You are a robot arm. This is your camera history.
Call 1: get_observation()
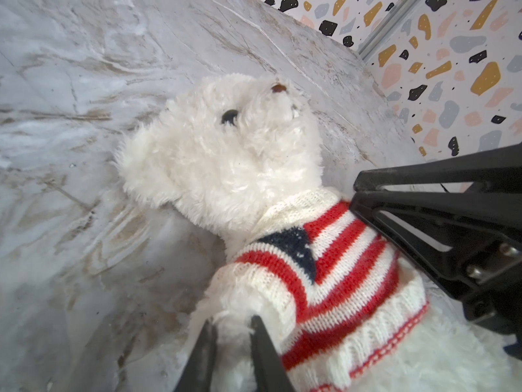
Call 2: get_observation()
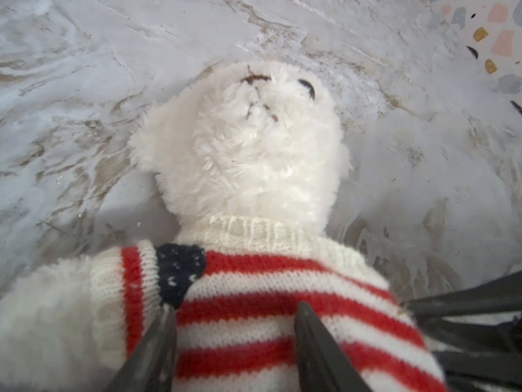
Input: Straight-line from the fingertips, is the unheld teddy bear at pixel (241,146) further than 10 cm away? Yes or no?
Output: No.
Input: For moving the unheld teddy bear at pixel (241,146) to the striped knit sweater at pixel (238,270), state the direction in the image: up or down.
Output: Down.
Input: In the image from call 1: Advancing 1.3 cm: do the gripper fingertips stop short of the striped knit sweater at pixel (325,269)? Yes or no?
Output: Yes.
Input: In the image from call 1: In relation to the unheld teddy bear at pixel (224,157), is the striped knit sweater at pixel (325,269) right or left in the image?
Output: Right.
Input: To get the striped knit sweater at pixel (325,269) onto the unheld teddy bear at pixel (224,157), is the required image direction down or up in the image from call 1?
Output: Up.
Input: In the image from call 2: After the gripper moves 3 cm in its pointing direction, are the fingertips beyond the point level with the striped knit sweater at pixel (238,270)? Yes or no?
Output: Yes.
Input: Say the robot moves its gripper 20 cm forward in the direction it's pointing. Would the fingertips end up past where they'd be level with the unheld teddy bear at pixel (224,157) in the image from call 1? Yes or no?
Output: Yes.
